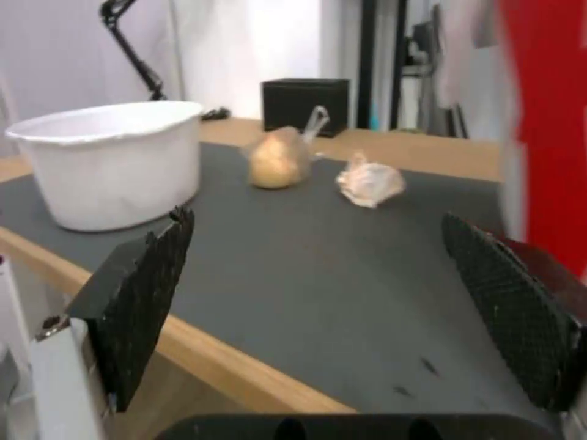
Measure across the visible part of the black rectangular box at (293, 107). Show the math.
Actual size ≈ 21.4 cm
Edges: (263, 107), (347, 108)
Size in pixels = √((347 - 263)² + (108 - 107)²) = 84 px
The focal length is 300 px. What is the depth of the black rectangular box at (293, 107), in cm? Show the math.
Distance from the camera = focal length × actual size / size in pixels = 300 × 21.4 / 84 = 76.4 cm
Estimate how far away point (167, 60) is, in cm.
101.5
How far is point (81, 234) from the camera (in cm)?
33.8
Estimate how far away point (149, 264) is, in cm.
8.7
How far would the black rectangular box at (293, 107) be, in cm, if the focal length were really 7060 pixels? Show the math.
Distance from the camera = focal length × actual size / size in pixels = 7060 × 21.4 / 84 = 1798.6 cm
